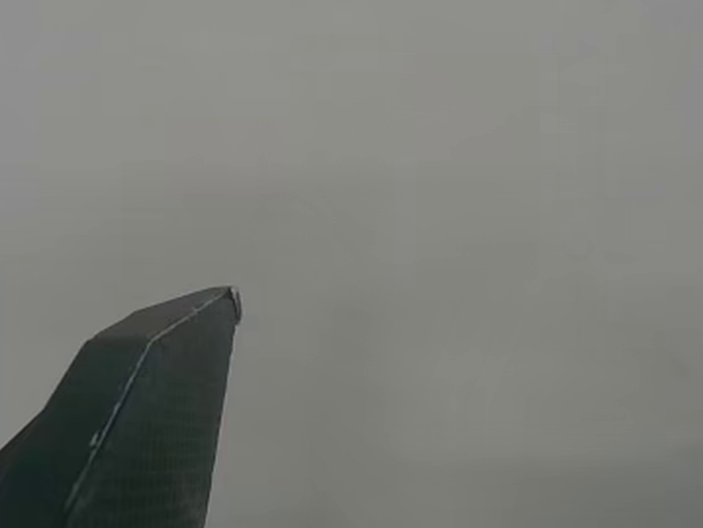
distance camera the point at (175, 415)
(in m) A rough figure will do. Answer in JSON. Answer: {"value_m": 0.08}
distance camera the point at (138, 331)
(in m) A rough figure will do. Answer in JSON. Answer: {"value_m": 0.08}
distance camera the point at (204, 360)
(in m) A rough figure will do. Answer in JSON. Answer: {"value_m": 0.09}
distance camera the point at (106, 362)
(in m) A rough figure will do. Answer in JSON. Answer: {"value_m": 0.07}
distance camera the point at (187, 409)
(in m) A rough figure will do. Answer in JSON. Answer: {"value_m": 0.08}
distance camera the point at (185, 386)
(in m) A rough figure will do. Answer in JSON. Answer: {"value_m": 0.08}
